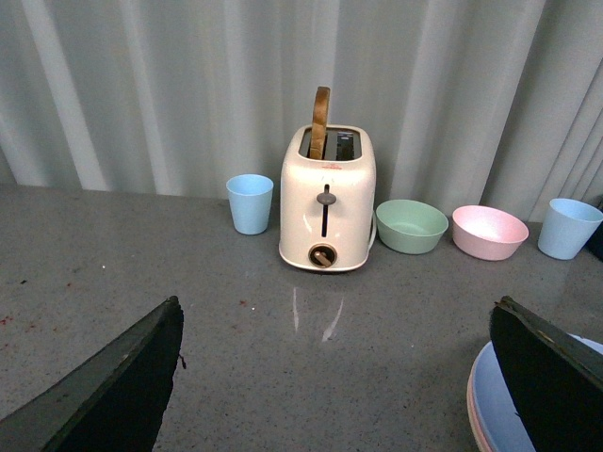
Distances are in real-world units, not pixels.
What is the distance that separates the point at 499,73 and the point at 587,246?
0.335 m

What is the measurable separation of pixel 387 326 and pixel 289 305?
129mm

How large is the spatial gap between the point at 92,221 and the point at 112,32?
32.4 centimetres

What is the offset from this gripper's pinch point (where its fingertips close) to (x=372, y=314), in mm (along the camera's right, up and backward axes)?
(84, -86, -390)

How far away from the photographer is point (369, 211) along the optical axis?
1.654ft

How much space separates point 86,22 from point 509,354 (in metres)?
0.763

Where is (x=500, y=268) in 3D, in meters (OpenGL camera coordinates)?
(0.312, -0.058, -0.584)

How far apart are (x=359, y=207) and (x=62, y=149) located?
0.642 metres

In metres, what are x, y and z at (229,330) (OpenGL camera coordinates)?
(-0.088, -0.120, -0.459)

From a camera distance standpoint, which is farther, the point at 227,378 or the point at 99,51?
the point at 99,51

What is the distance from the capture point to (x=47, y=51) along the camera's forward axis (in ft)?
2.022

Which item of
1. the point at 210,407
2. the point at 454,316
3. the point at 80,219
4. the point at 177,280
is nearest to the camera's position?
the point at 210,407

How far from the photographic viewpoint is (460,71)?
0.608m

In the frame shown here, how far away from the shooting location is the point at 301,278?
55.1 centimetres

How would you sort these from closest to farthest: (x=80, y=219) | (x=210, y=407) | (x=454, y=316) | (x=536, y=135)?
1. (x=210, y=407)
2. (x=454, y=316)
3. (x=536, y=135)
4. (x=80, y=219)

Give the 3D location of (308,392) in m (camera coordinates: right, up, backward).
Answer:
(0.008, -0.166, -0.387)

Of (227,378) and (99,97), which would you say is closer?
(227,378)

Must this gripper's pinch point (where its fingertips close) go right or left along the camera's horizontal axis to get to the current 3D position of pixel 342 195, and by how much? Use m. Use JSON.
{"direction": "right", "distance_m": 0.043}

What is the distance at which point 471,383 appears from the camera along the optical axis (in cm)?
35.5

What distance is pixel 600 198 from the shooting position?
0.666m

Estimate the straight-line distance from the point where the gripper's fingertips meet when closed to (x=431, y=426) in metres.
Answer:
0.326

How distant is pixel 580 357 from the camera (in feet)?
0.244

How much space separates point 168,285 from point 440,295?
383mm

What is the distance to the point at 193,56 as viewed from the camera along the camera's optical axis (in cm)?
63.2

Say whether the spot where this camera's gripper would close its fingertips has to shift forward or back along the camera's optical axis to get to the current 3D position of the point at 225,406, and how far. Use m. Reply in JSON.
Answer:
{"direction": "forward", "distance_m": 0.269}

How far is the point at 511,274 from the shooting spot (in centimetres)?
57.3
